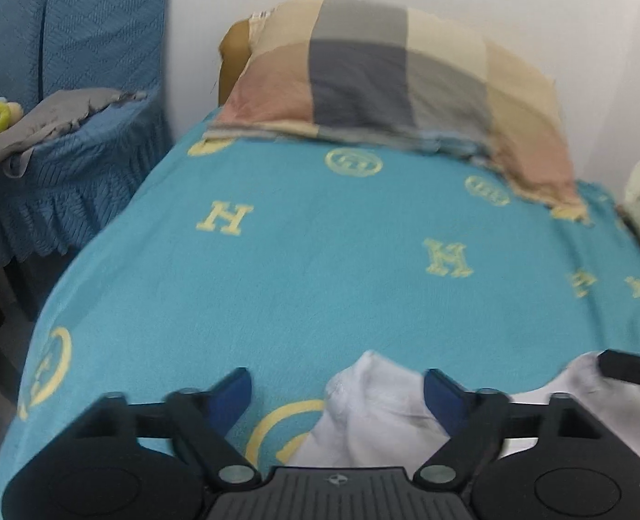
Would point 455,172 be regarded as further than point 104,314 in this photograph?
Yes

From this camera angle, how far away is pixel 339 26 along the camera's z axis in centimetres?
43.1

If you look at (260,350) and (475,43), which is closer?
(260,350)

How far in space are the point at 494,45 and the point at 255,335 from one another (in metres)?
0.648

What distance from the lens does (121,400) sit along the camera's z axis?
85 millimetres

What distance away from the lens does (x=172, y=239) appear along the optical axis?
0.201 m

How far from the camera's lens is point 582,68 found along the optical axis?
0.609m

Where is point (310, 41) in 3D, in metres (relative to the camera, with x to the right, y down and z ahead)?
(-0.017, -0.315, 0.422)

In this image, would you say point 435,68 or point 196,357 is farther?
point 435,68

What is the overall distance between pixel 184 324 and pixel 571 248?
35.9 cm

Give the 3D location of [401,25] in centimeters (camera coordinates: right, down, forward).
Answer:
(12.3, -38.2, 45.0)

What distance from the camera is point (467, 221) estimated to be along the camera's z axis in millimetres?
276

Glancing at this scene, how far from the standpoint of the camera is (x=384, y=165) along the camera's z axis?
1.111 feet

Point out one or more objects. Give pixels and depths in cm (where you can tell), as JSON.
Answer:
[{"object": "blue-covered chair", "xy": [103, 146], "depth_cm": 44.0}, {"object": "turquoise bedspread", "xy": [312, 271], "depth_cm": 19.8}, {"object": "checked pillow", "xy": [399, 77], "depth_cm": 44.0}, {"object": "white garment", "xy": [372, 413]}]

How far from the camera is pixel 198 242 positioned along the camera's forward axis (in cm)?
20.2

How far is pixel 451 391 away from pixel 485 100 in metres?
0.527

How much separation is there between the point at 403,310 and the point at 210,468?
14.3 cm

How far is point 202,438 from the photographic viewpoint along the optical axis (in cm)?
7.1
